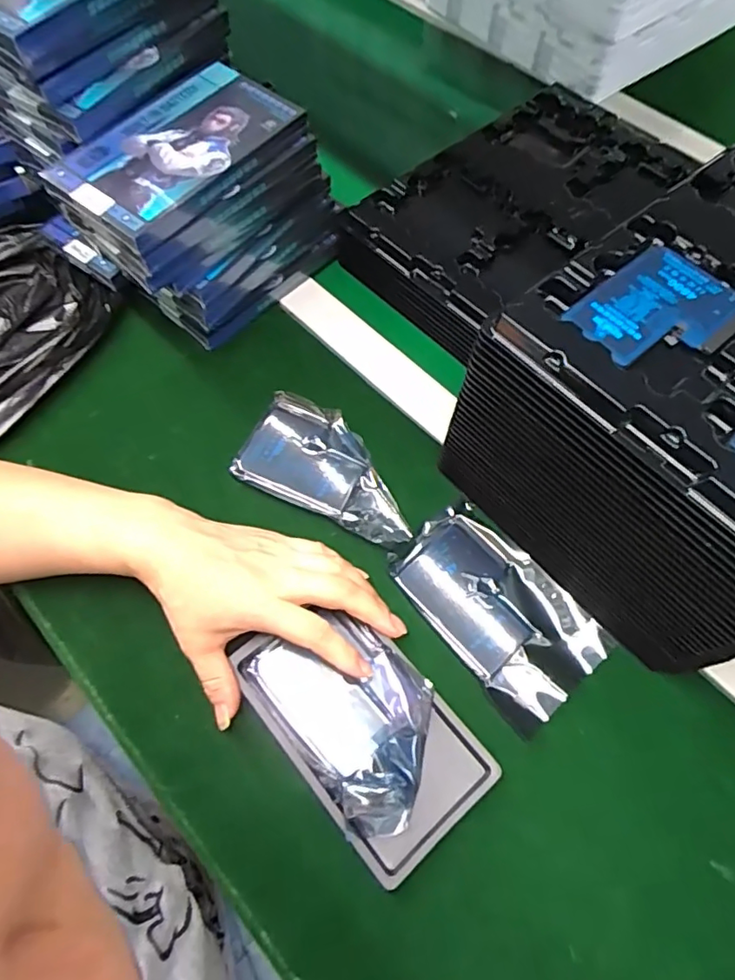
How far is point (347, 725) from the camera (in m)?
0.35
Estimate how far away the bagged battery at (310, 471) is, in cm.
43.8
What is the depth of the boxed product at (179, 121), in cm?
40.7
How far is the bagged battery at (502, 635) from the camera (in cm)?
38.8
